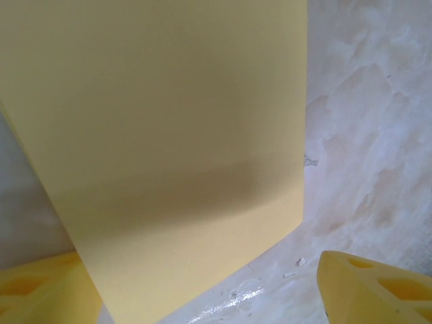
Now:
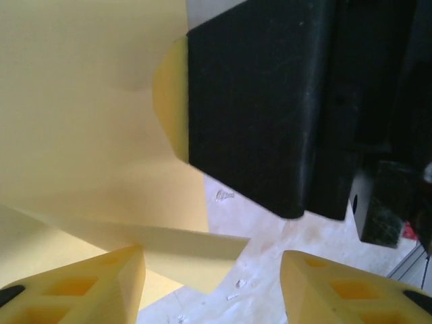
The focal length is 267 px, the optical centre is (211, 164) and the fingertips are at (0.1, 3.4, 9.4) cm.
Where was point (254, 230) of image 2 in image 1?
[328, 206]
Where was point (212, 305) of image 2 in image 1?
[268, 281]
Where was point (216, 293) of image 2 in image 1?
[275, 270]
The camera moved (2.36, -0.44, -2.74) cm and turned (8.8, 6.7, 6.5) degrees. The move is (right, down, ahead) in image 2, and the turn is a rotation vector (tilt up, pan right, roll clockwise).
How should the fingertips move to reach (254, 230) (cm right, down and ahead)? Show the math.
Match in image 1: (328, 206)
Lens distortion: small
With the camera's turn undone = (328, 206) rotated by (-8.8, -6.7, -6.5) degrees = (302, 235)
Parallax in x = 302 − 254 = 48 px
Pixels from centre = 302 − 211 = 91 px
Depth = (focal length × move right − pixels from centre × move ahead) / parallax = (267 × 2.36 − 91 × (-2.74)) / 48 = (630.12 − (-249.34)) / 48 = 879.46 / 48 = 18.3 cm
Right of the camera = (x − centre x) × depth / focal length = (254 − 211) × 18.3 / 267 = 2.9 cm
Down from the camera = (y − centre y) × depth / focal length = (230 − 164) × 18.3 / 267 = 4.5 cm
From the fingertips = (right, down, depth) − fingertips = (2.9, 4.5, 18.3) − (0.1, 3.4, 9.4) = (2.8, 1.1, 8.9) cm
Between the fingers? no
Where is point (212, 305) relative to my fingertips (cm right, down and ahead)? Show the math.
Match in image 1: (268, 281)
Lens distortion: small
With the camera's turn undone = (268, 281) rotated by (-8.8, -6.7, -6.5) degrees = (255, 324)
Parallax in x = 255 − 212 = 43 px
Pixels from centre = 255 − 211 = 44 px
Depth = (focal length × move right − pixels from centre × move ahead) / parallax = (267 × 2.36 − 44 × (-2.74)) / 43 = (630.12 − (-120.56)) / 43 = 750.68 / 43 = 17.5 cm
Right of the camera ≈ 0.0 cm
Down from the camera ≈ 9.4 cm
From the fingertips = (right, down, depth) − fingertips = (0.0, 9.4, 17.5) − (0.1, 3.4, 9.4) = (-0.1, 6.0, 8.1) cm
Between the fingers? no
